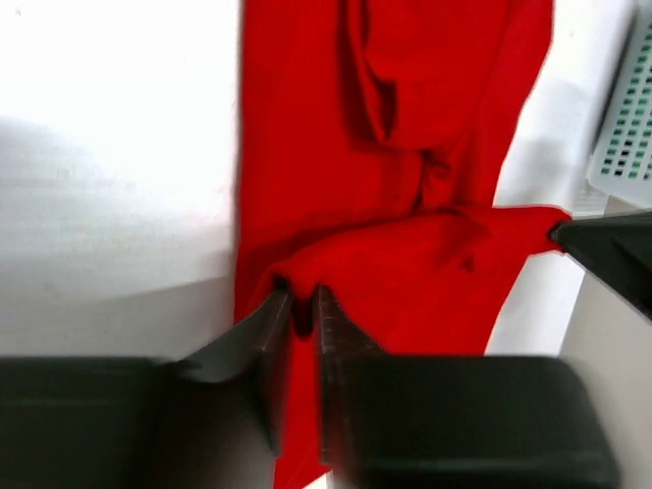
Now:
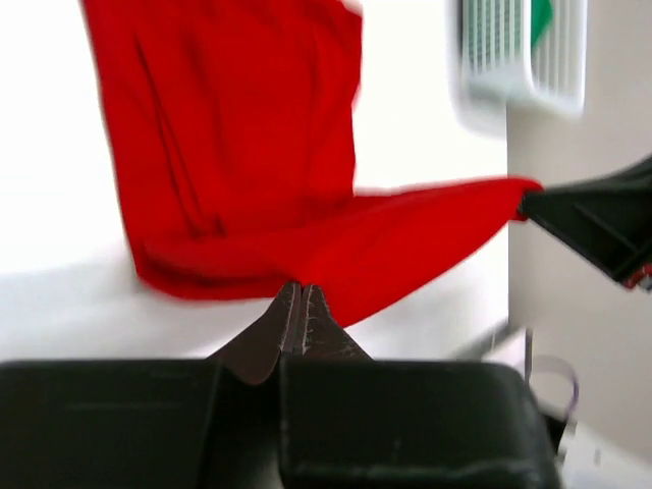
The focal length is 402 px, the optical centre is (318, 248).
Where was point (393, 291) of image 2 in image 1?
moved
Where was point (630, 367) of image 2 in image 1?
out of view
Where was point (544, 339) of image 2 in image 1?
hidden
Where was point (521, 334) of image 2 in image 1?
hidden
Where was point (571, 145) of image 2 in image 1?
out of view
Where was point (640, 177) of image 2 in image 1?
out of view
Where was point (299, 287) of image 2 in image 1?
on the gripper
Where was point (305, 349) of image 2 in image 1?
on the gripper
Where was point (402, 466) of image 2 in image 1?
on the gripper
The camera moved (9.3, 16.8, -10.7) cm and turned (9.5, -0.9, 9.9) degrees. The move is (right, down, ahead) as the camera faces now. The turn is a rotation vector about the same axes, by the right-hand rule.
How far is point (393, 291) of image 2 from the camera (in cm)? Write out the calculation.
Same point in image 1: it moved, so can't triangulate
Depth by eye: about 19.5 cm
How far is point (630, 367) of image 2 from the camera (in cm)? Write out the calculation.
Same point in image 1: out of view, so can't triangulate
Depth by eye: about 65.7 cm
